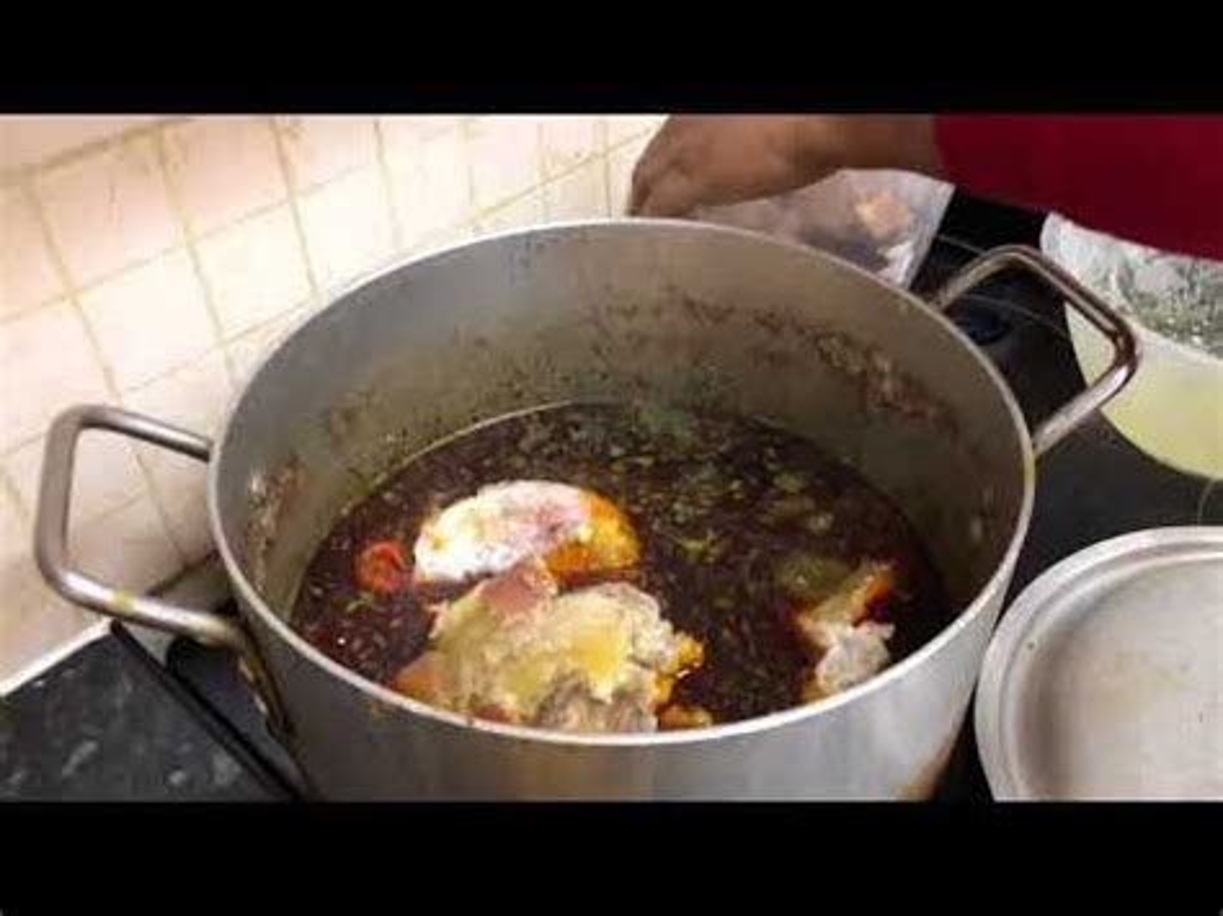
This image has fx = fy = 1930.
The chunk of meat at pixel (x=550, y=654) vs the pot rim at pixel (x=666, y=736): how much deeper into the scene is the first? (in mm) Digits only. 143
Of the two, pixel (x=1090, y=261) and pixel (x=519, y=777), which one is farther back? pixel (x=1090, y=261)
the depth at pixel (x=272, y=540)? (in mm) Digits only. 827
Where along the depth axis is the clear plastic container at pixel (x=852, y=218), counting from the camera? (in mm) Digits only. 931
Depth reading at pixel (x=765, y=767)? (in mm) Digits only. 655
